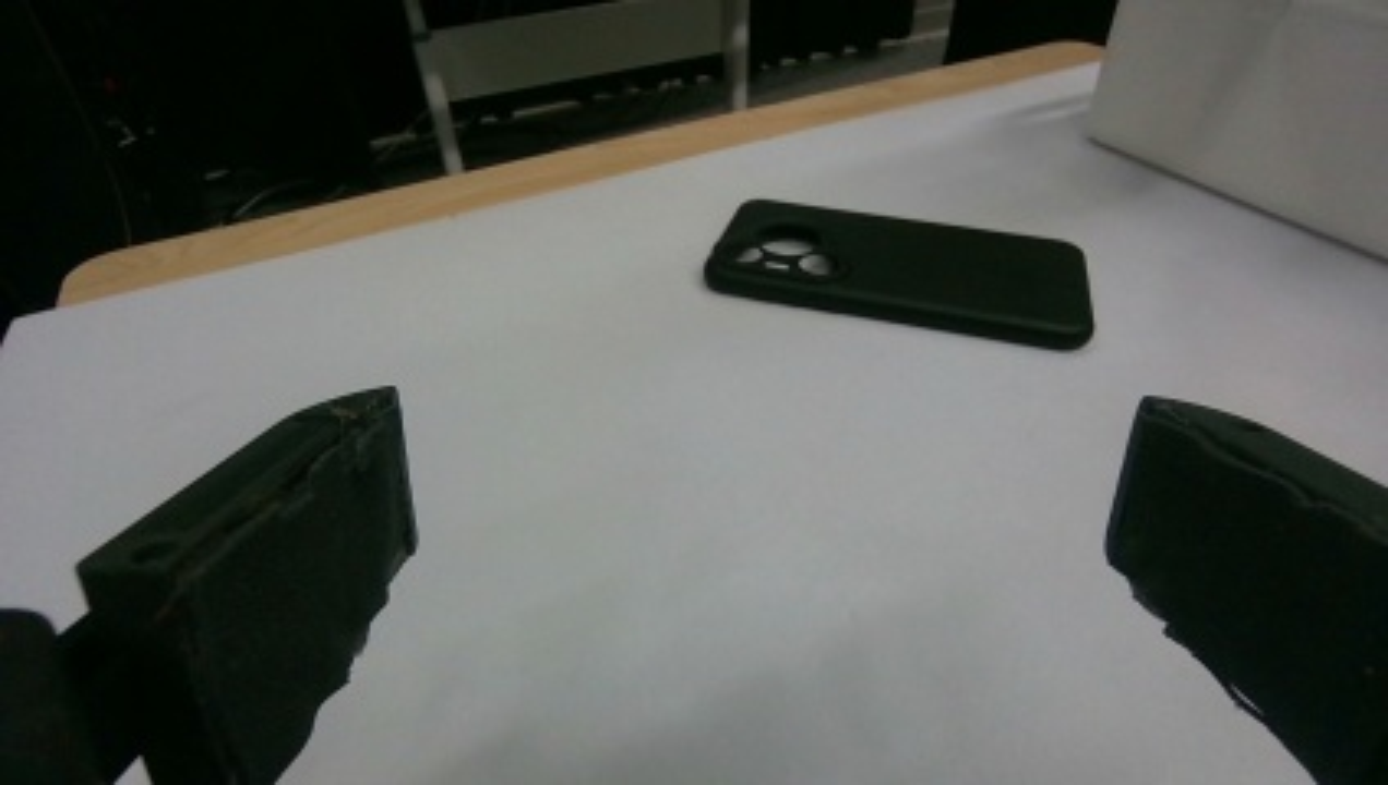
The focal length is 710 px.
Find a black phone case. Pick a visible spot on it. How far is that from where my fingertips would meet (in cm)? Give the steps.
Where the fingertips would meet: at (754, 441), depth ≈ 11.4 cm
Black phone case: at (957, 279), depth ≈ 30.7 cm
Ahead = object depth − fingertip depth = 30.7 − 11.4 = 19.3 cm
Right of the fingertips ≈ 10.5 cm
Down from the fingertips ≈ -5.7 cm
Total distance = √(ahead² + right² + down²) = √(19.3² + 10.5² + (-5.7)²) = 22.7 cm
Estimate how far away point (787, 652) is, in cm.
19.2
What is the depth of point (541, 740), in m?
0.176
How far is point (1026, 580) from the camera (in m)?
0.207
